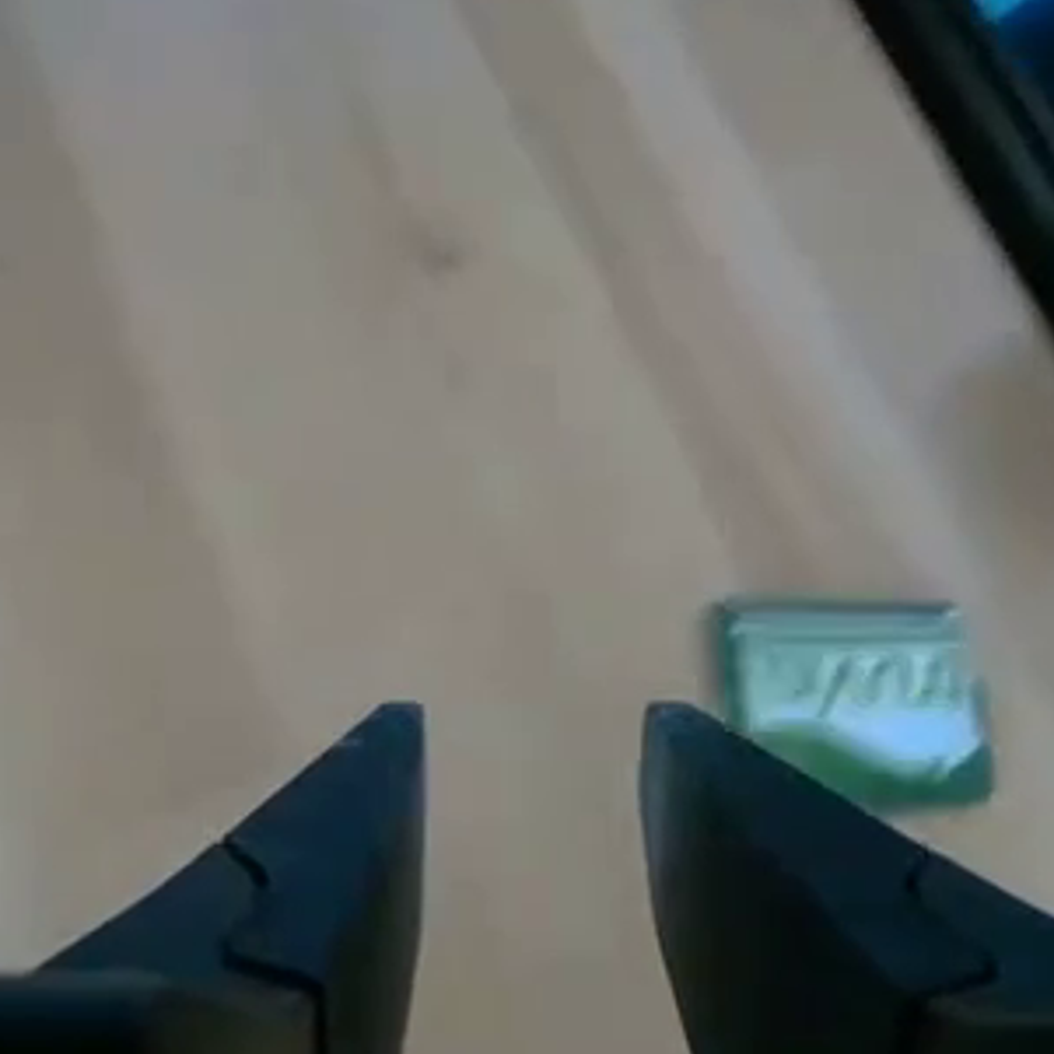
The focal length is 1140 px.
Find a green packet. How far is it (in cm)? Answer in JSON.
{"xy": [852, 688], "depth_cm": 21.1}
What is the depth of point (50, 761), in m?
0.192
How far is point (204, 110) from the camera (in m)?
0.240
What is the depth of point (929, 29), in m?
0.267
